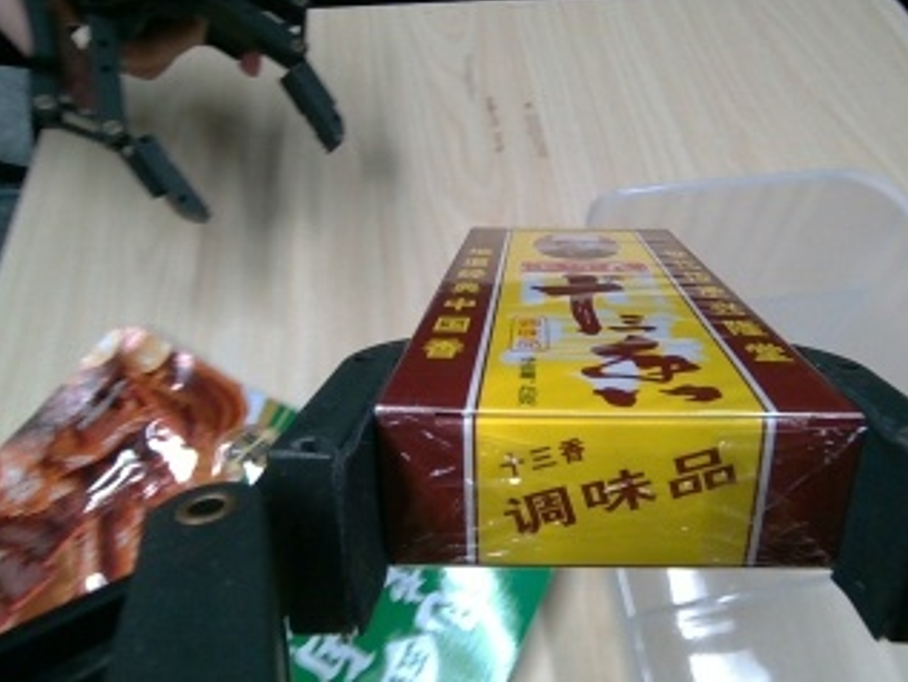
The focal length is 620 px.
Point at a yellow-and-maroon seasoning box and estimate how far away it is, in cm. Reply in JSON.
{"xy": [617, 431], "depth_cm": 7.5}
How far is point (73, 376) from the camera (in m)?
0.273
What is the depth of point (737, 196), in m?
0.247
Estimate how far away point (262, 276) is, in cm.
31.7
